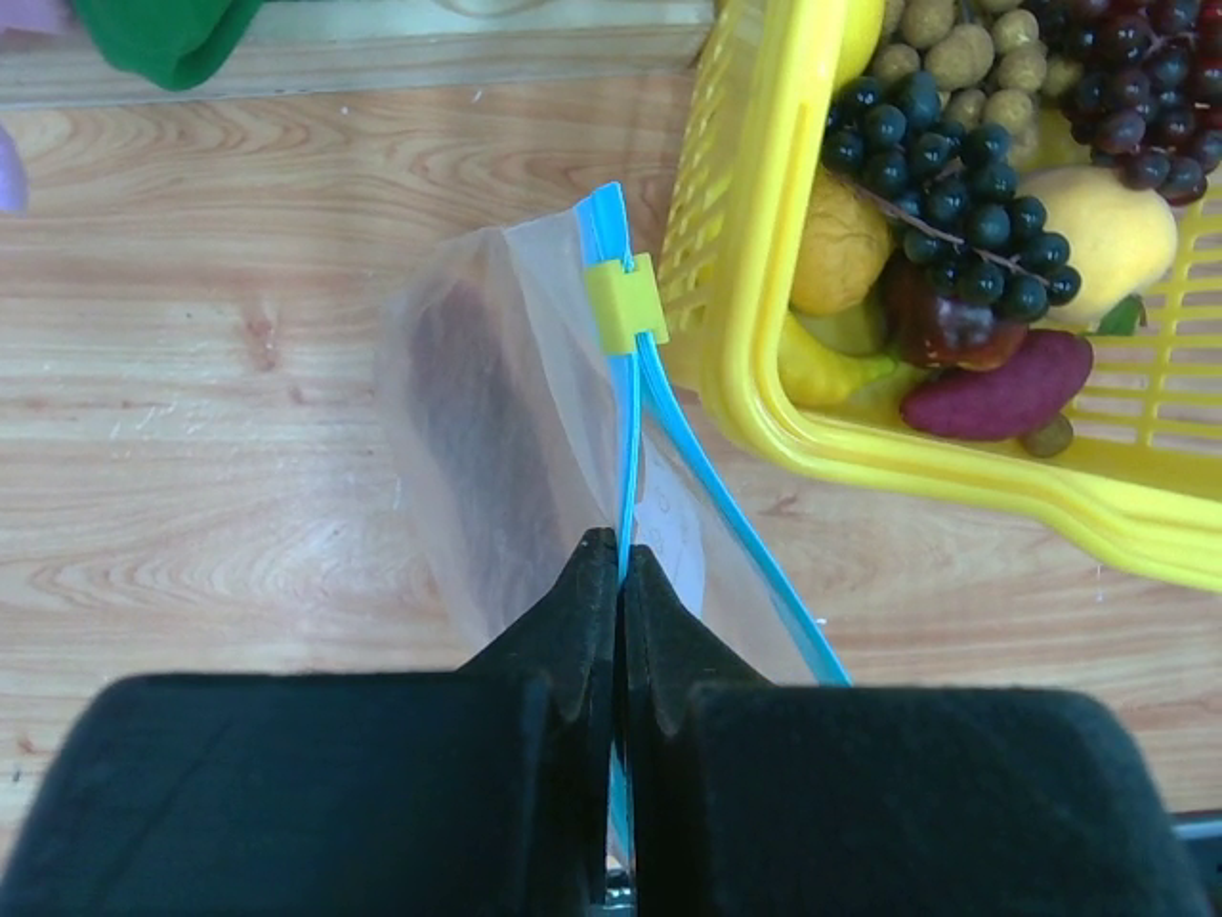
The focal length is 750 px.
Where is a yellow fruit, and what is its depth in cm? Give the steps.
Position in the image: (1121, 234)
Edges: (1087, 166), (1119, 298)
Span in the image = √((1119 − 1087)² + (298 − 166)²) = 136 px
Physical span ≈ 6.7 cm
Depth = focal length × physical span / span in the image = 750 × 6.7 / 136 = 36.9 cm
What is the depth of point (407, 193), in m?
0.368
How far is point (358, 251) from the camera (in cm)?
36.5
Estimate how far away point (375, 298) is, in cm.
36.8
